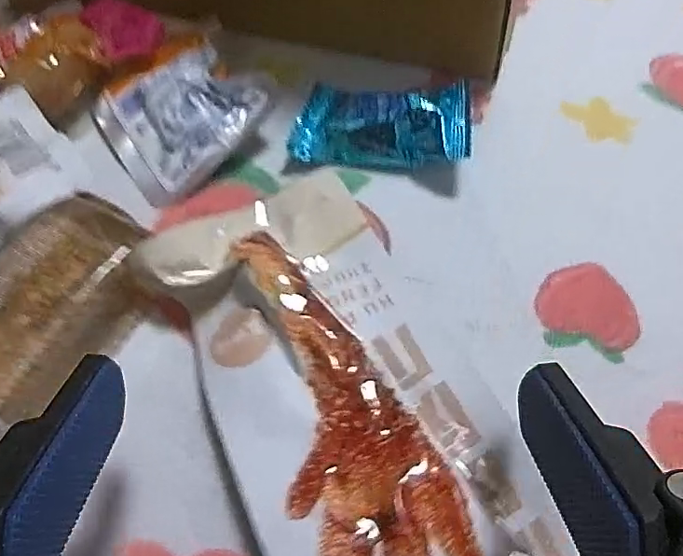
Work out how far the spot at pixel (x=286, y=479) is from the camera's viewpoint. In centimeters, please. Approximately 12.6cm
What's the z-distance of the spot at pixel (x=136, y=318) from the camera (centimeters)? Approximately 16.7cm
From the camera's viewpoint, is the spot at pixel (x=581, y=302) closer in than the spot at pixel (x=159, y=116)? Yes
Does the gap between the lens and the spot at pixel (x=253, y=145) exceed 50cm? No
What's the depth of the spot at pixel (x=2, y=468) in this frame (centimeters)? Approximately 7.7cm
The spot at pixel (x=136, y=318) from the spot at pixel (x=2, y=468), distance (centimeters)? Approximately 9.3cm
